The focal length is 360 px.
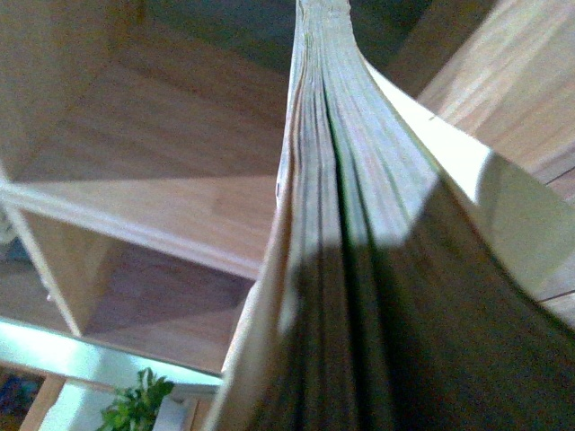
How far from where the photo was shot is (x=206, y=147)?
1.306 ft

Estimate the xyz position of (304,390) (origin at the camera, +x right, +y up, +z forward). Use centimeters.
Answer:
(0.3, -3.1, 6.5)

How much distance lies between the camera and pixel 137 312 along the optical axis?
0.868 m

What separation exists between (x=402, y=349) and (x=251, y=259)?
29.1cm

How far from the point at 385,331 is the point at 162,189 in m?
0.321

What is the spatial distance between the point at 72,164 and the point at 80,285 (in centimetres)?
38.8

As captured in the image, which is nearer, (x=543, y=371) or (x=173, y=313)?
(x=543, y=371)

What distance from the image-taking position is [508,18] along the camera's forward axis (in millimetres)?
269

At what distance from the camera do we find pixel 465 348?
6.5 cm

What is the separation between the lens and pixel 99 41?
1.256 ft

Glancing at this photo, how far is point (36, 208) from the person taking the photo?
32.9cm

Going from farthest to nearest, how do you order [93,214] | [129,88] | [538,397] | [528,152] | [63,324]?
[63,324] → [129,88] → [93,214] → [528,152] → [538,397]

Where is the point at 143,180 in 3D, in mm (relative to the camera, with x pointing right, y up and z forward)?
(-142, 38, 350)

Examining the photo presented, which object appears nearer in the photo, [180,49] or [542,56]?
[542,56]

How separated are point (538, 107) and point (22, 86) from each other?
14.66 inches

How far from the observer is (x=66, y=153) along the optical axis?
0.336m

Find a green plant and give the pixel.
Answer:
[135, 403]

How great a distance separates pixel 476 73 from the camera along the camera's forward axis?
0.936ft
